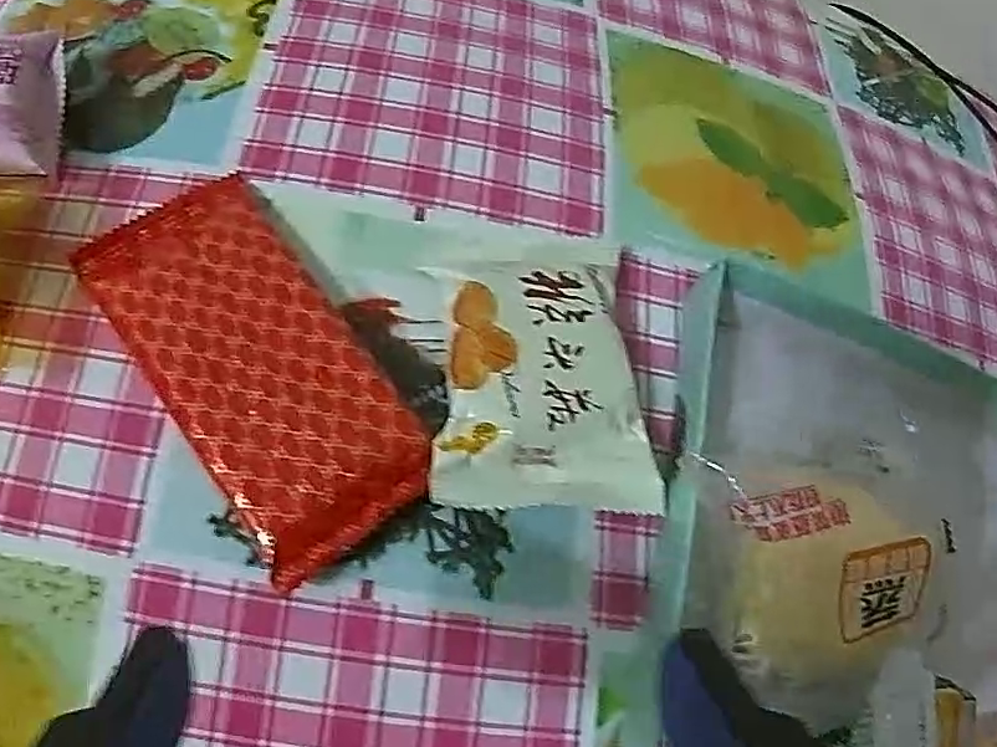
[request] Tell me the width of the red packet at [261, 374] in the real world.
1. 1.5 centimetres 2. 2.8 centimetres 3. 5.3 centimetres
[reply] 3.
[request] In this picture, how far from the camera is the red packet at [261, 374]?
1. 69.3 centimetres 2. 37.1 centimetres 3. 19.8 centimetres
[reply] 3.
